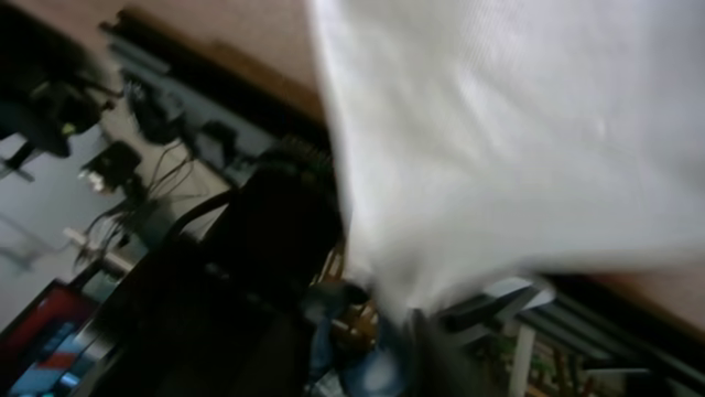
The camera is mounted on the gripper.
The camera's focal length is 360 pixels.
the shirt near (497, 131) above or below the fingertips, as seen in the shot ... above
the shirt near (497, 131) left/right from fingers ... 5.9 cm to the right
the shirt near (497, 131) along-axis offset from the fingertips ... 7.2 cm
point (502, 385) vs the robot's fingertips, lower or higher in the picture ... lower
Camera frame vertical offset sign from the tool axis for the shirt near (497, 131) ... up
